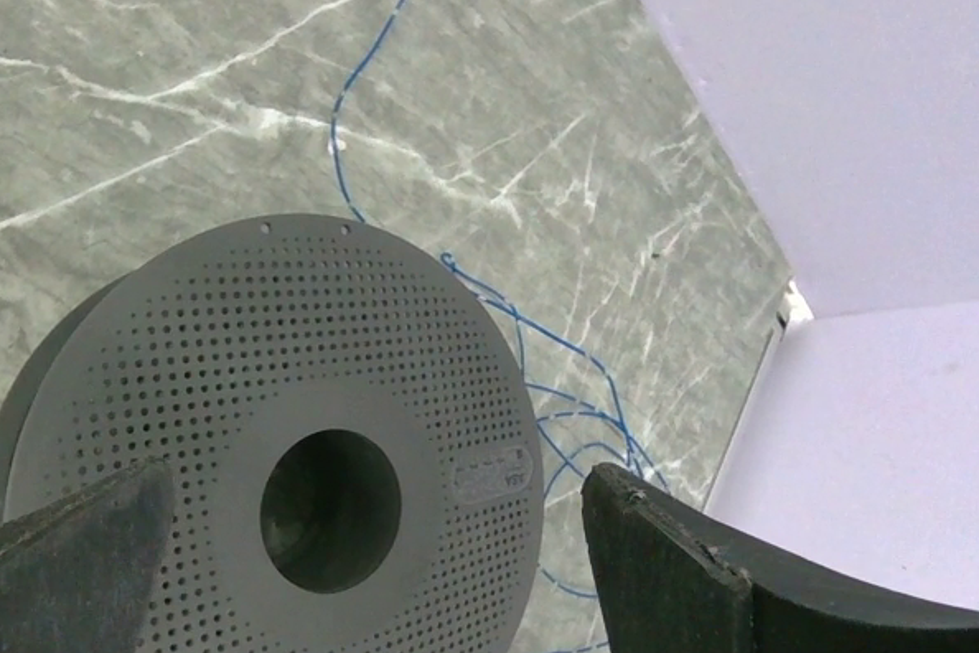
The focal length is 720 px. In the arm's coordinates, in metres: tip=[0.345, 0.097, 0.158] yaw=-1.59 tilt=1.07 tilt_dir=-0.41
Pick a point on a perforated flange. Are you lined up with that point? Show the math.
Perforated flange: at (292, 332)
Where the gripper would land if lowered vertically: (228, 465)
Offset right in the image ~ 0.021 m
Offset up in the image ~ 0.042 m
Image right, in the arm's axes = (cos(yaw), sin(yaw)) = (cos(-1.59), sin(-1.59)) = (-0.019, -1.000)
Image up, in the arm's axes = (-sin(yaw), cos(yaw)) = (1.000, -0.019)
Move = offset right * image right + offset up * image up = 0.021 * (-0.019, -1.000) + 0.042 * (1.000, -0.019) = (0.042, -0.022) m
Target = tip + move = (0.345, 0.097) + (0.042, -0.022) = (0.387, 0.075) m
Distance to move = sqrt(0.042**2 + (-0.022)**2) = 0.047 m
Lined up (within 0.02 m)? 0.047 >= 0.02, so no
